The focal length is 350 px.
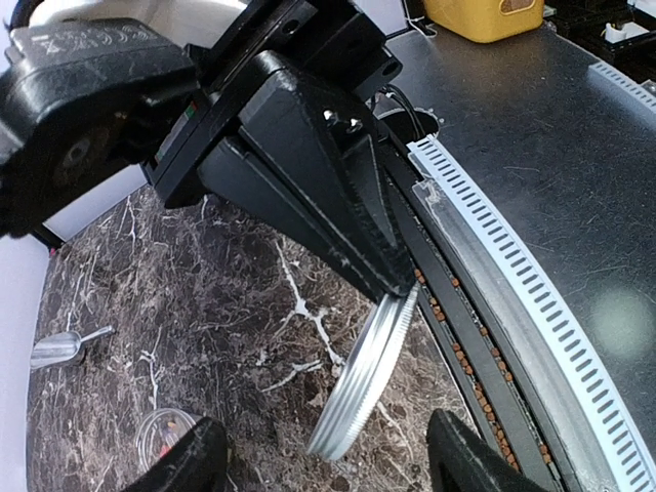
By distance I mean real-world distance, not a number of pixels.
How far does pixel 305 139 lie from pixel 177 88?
1.51 inches

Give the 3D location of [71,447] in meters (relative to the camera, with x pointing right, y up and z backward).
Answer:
(-0.373, -0.300, -0.377)

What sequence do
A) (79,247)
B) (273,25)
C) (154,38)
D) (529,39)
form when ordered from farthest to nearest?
(79,247), (529,39), (273,25), (154,38)

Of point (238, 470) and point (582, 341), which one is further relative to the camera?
point (238, 470)

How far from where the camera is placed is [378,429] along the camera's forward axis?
280mm

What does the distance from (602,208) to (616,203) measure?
0.02 m

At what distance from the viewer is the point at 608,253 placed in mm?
272

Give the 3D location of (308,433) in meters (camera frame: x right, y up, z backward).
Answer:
(-0.011, -0.173, -0.299)

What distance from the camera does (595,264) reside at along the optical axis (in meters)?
0.27

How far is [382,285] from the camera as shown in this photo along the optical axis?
11.2 cm

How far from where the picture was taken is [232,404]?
341mm

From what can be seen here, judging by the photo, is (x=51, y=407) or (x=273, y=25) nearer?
(x=273, y=25)

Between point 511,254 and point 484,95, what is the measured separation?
0.27 meters

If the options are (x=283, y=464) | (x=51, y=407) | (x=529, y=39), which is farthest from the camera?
(x=529, y=39)

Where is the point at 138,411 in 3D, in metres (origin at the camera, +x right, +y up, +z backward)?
(-0.230, -0.209, -0.375)

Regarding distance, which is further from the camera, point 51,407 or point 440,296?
point 51,407

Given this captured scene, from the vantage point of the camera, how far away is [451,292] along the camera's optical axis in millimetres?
324

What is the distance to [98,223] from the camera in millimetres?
661

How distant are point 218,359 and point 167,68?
36.6 centimetres

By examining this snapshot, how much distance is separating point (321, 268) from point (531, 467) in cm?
29.5

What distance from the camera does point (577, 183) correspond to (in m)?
0.32

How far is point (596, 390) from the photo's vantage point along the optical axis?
0.720ft
